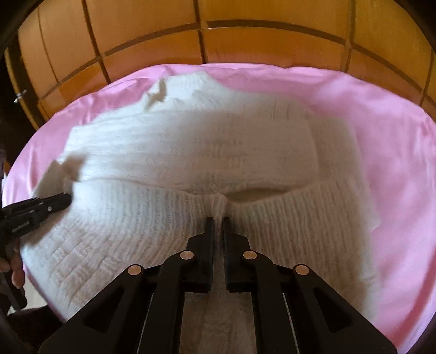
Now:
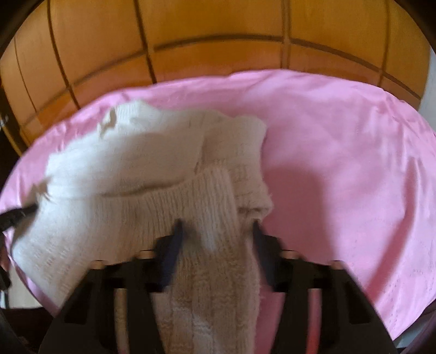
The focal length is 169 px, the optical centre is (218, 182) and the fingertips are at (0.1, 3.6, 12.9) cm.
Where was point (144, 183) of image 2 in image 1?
[247, 183]
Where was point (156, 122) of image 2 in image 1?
[229, 101]
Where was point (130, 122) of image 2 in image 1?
[191, 96]
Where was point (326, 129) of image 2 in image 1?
[389, 144]
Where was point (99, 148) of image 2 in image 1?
[151, 122]
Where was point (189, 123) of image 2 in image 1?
[273, 110]
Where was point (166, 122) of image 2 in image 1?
[243, 103]
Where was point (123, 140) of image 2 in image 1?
[192, 115]
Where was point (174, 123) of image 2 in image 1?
[254, 106]
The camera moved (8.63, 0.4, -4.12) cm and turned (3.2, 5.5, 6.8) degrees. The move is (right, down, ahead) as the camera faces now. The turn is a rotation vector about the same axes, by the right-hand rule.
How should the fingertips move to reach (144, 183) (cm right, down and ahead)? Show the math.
Same point in image 1: (247, 183)
Lens distortion: small
With the camera's turn undone = (247, 183) rotated by (-3.2, -5.5, -6.8) degrees = (231, 190)
Parallax in x = 231 - 144 = 87 px
Pixels from centre = 231 - 218 = 13 px
Depth = (focal length · move right - pixels from centre · move ahead) / parallax = (169 · 8.63 - 13 · (-4.12)) / 87 = (1458.47 - (-53.56)) / 87 = 1512.03 / 87 = 17.4 cm
Right of the camera ≈ -8.2 cm
Down from the camera ≈ 0.1 cm
From the fingertips = (right, down, depth) - fingertips = (-8.2, 0.1, 17.4) - (0.1, 3.6, 12.9) = (-8.3, -3.5, 4.5) cm
Would the fingertips close on that exact spot? no
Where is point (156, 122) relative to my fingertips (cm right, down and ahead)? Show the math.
Same point in image 1: (229, 101)
Lens distortion: too large to triangulate
Depth ≈ 25.4 cm
Right of the camera ≈ -10.2 cm
Down from the camera ≈ -9.9 cm
From the fingertips = (right, down, depth) - fingertips = (-10.2, -9.9, 25.4) - (0.1, 3.6, 12.9) = (-10.3, -13.5, 12.5) cm
Would the fingertips close on that exact spot? no
